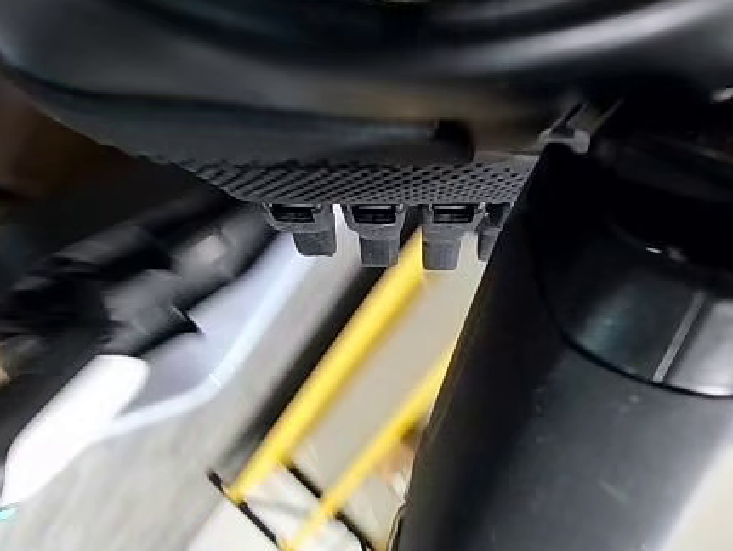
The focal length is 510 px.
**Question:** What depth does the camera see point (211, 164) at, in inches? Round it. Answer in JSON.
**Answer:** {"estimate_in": 3}

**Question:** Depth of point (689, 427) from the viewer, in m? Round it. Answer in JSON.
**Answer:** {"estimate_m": 0.06}

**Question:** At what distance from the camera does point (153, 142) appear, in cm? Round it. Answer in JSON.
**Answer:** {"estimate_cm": 7}

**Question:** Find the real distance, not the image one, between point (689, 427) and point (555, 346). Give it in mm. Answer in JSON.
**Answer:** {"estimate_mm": 20}

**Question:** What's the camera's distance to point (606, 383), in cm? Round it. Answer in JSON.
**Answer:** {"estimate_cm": 6}

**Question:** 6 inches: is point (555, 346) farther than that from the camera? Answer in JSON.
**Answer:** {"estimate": false}

